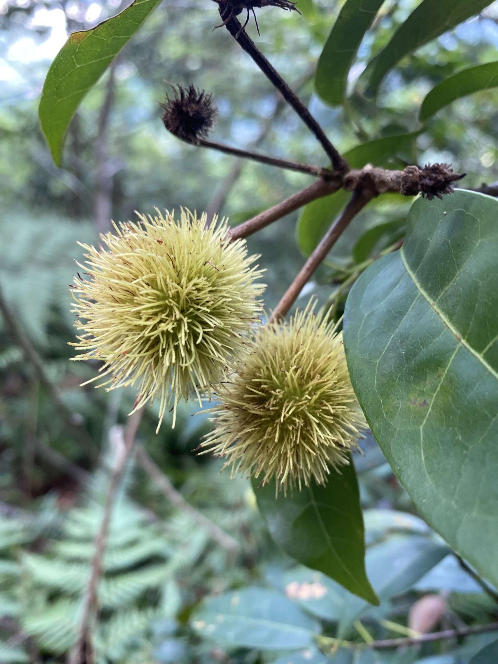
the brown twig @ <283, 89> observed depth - 110 mm
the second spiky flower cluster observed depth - 126 mm
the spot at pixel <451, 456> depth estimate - 92 mm
